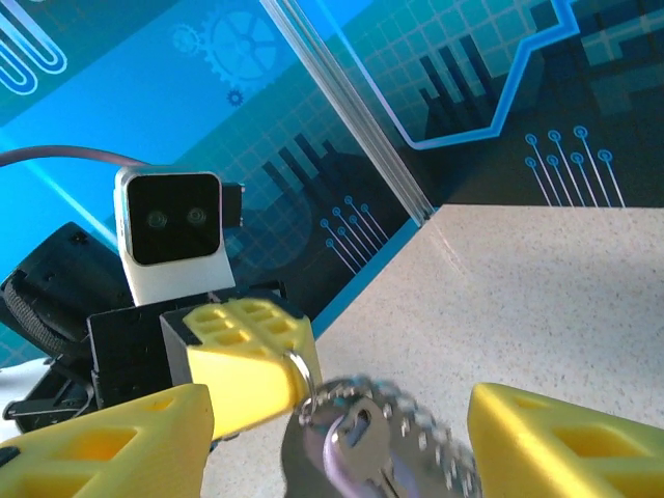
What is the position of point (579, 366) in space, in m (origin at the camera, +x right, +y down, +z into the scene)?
(0.256, 0.118, 0.419)

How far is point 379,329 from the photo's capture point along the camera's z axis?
0.680 m

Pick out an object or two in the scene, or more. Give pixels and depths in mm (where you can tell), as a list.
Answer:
- lilac key (348,432): 117 mm
- keyring (304,457)

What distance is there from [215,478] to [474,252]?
1.838 ft

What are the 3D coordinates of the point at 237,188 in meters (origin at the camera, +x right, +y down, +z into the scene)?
(-0.049, -0.033, 0.208)

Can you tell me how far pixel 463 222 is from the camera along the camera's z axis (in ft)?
2.519

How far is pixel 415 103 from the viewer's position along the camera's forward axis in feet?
2.318

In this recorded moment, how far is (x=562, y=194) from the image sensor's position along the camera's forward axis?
1.990 ft

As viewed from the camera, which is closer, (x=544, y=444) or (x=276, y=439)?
(x=544, y=444)

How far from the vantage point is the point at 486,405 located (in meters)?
0.084

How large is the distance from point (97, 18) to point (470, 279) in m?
0.719

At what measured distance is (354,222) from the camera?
877 millimetres

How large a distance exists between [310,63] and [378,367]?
575 millimetres

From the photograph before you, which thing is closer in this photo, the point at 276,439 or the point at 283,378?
the point at 283,378

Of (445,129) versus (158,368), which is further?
(445,129)

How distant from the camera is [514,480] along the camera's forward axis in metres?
0.072

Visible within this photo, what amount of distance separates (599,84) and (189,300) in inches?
19.86

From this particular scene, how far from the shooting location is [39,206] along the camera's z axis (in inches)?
24.90
